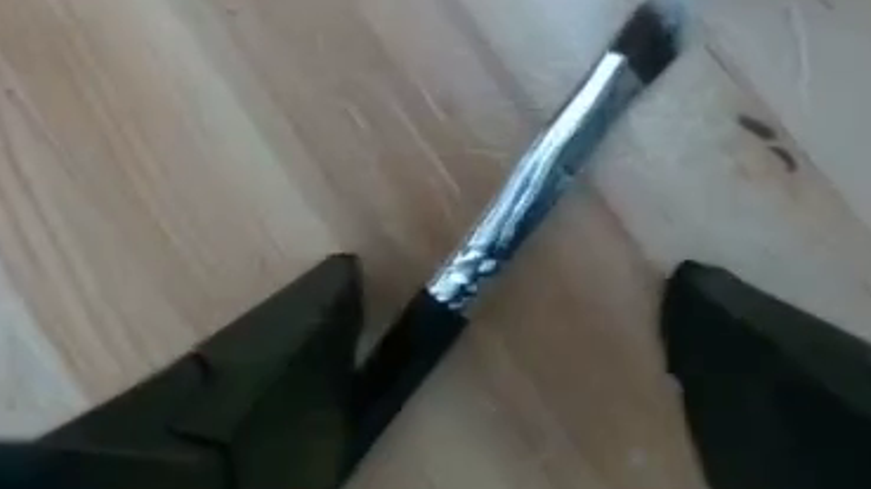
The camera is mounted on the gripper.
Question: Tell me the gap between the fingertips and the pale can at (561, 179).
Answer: Not in frame.

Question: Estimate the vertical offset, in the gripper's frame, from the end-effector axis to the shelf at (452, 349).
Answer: Not visible.

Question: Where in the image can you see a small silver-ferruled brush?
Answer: (527, 192)

